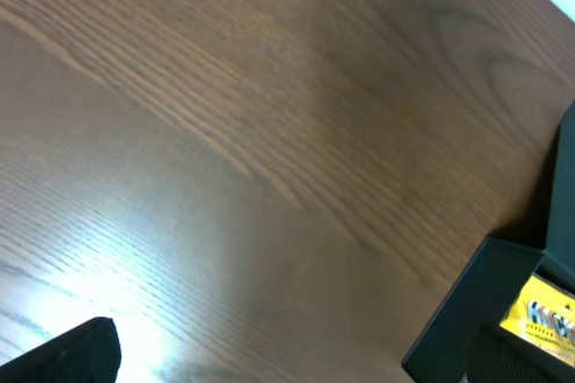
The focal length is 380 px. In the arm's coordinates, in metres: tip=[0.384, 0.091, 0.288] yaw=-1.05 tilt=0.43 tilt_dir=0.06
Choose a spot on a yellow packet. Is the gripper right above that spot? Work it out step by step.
Yellow packet: at (551, 319)
Where the gripper would land: (229, 216)
Offset right in the picture: about 0.306 m
Offset up in the picture: about -0.096 m
Picture right, in the arm's axes = (cos(yaw), sin(yaw)) = (cos(-1.05), sin(-1.05)) = (0.498, -0.867)
Picture up, in the arm's axes = (-sin(yaw), cos(yaw)) = (0.867, 0.498)
Move = offset right * picture right + offset up * picture up = 0.306 * (0.498, -0.867) + (-0.096) * (0.867, 0.498) = (0.069, -0.313) m
Target = tip + move = (0.384, 0.091) + (0.069, -0.313) = (0.453, -0.222) m
Distance to move = sqrt(0.069^2 + (-0.313)^2) = 0.321 m
Lined up (within 0.02 m)? 0.321 >= 0.02, so no
